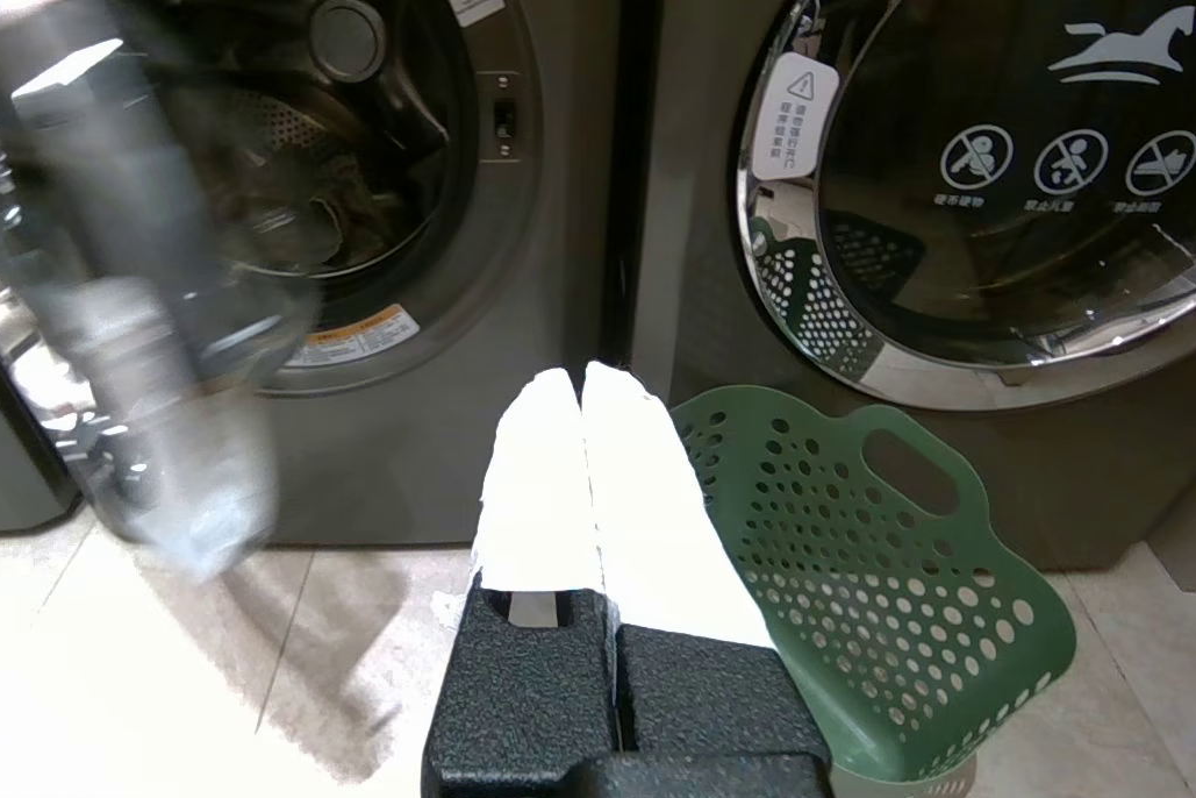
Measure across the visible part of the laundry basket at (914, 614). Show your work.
Physical span ≈ 35.0 cm
Edges: (806, 403), (980, 743)
Apparent span = √((980 − 806)² + (743 − 403)²) = 382 px
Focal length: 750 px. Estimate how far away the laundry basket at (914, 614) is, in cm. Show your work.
Depth = focal length × physical span ÷ apparent span = 750 × 35.0 ÷ 382 = 68.7 cm
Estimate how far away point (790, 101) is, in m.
0.602
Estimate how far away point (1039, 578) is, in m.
0.615
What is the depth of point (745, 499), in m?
0.884
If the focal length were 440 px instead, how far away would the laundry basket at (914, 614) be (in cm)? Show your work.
Depth = focal length × physical span ÷ apparent span = 440 × 35.0 ÷ 382 = 40.3 cm
